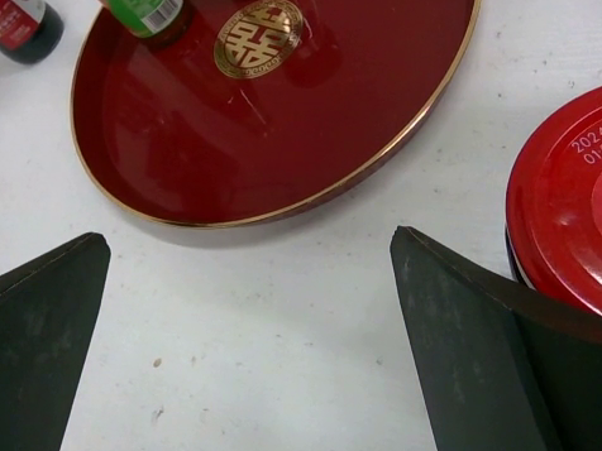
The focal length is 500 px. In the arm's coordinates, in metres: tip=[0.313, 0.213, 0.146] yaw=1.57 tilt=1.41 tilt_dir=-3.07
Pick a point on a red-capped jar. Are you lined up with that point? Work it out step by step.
Red-capped jar: at (587, 190)
Spot straight below the gripper: (365, 325)
Offset right in the picture ~ 0.087 m
Offset up in the picture ~ -0.008 m (measured parallel to the ground, though from here the point appears above the landing spot)
Picture right, in the arm's axes = (cos(yaw), sin(yaw)) = (cos(1.57), sin(1.57)) = (0.001, 1.000)
Picture up, in the arm's axes = (-sin(yaw), cos(yaw)) = (-1.000, 0.001)
Move = offset right * picture right + offset up * picture up = 0.087 * (0.001, 1.000) + (-0.008) * (-1.000, 0.001) = (0.008, 0.087) m
New position = tip + move = (0.313, 0.213) + (0.008, 0.087) = (0.321, 0.300) m
Length of the move = sqrt(0.008**2 + 0.087**2) = 0.087 m
Lined up (within 0.02 m)? 0.087 >= 0.02, so no
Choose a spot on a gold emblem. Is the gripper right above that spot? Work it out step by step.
Gold emblem: at (258, 38)
Spot straight below the gripper: (365, 325)
Offset right in the picture ~ -0.050 m
Offset up in the picture ~ 0.205 m
Picture right, in the arm's axes = (cos(yaw), sin(yaw)) = (cos(1.57), sin(1.57)) = (0.001, 1.000)
Picture up, in the arm's axes = (-sin(yaw), cos(yaw)) = (-1.000, 0.001)
Move = offset right * picture right + offset up * picture up = -0.050 * (0.001, 1.000) + 0.205 * (-1.000, 0.001) = (-0.205, -0.050) m
New position = tip + move = (0.313, 0.213) + (-0.205, -0.050) = (0.108, 0.163) m
Length of the move = sqrt((-0.205)**2 + (-0.050)**2) = 0.211 m
Lined up (within 0.02 m)? 0.211 >= 0.02, so no
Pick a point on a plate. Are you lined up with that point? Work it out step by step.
Plate: at (191, 140)
Spot straight below the gripper: (365, 325)
Offset right in the picture ~ -0.103 m
Offset up in the picture ~ 0.135 m
Picture right, in the arm's axes = (cos(yaw), sin(yaw)) = (cos(1.57), sin(1.57)) = (0.001, 1.000)
Picture up, in the arm's axes = (-sin(yaw), cos(yaw)) = (-1.000, 0.001)
Move = offset right * picture right + offset up * picture up = -0.103 * (0.001, 1.000) + 0.135 * (-1.000, 0.001) = (-0.135, -0.103) m
New position = tip + move = (0.313, 0.213) + (-0.135, -0.103) = (0.178, 0.110) m
Length of the move = sqrt((-0.135)**2 + (-0.103)**2) = 0.170 m
Lined up (within 0.02 m)? 0.170 >= 0.02, so no
